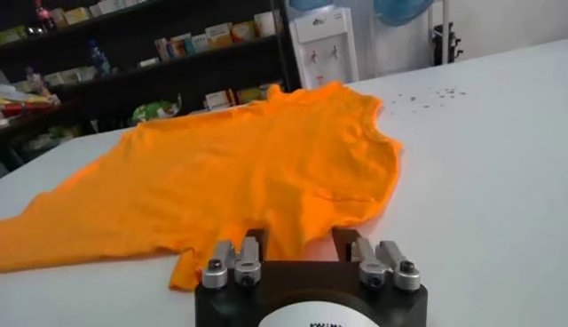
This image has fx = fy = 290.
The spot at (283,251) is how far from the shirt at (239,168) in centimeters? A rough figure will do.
18 cm
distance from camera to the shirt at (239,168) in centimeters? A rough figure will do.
40 cm
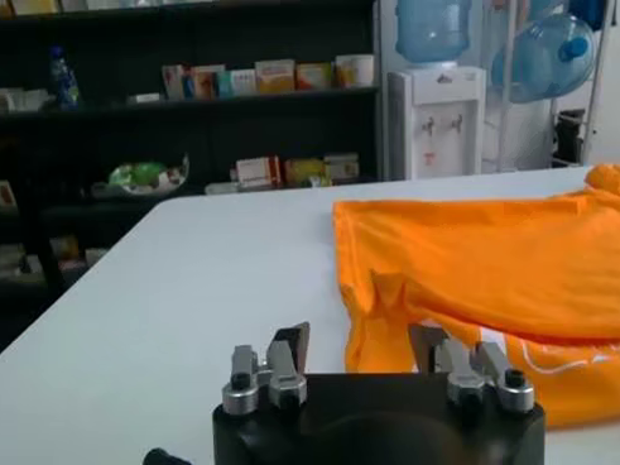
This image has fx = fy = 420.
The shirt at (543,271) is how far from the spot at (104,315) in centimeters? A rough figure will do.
38 cm
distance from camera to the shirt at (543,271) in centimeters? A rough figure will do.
34 cm
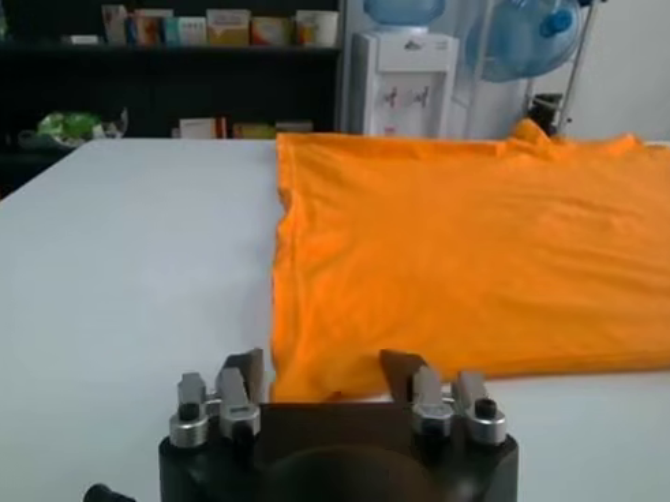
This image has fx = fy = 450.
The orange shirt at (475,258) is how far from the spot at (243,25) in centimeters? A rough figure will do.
155 cm
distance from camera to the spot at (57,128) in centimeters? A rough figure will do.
153 cm
